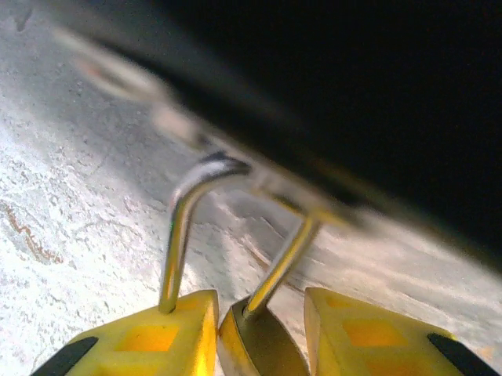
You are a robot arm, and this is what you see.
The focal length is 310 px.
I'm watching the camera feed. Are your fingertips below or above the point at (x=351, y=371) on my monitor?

above

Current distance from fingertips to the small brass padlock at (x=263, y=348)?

0.015 m

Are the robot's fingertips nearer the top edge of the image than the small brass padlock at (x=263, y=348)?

yes

